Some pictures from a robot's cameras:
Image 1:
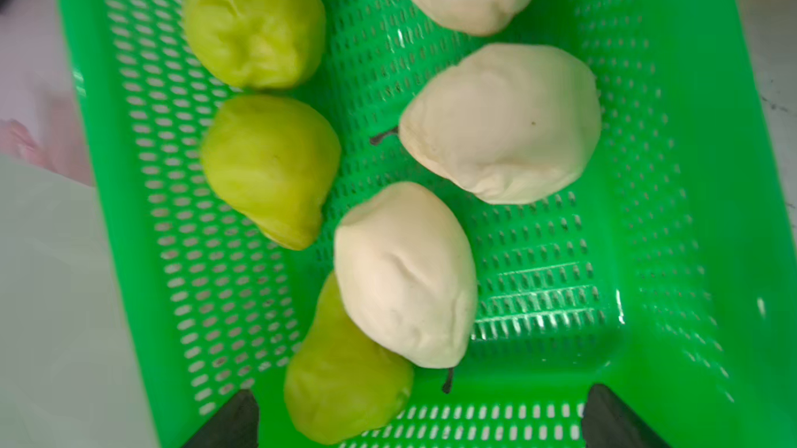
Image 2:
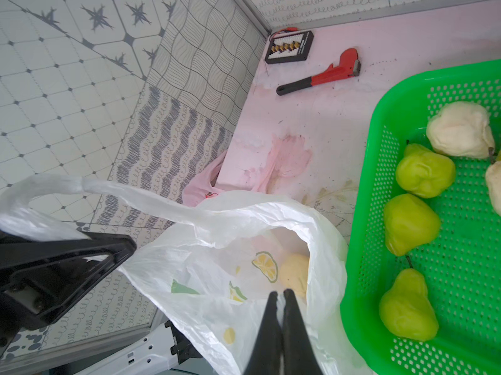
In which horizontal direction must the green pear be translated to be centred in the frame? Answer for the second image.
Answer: Left.
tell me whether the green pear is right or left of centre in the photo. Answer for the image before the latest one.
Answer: Left.
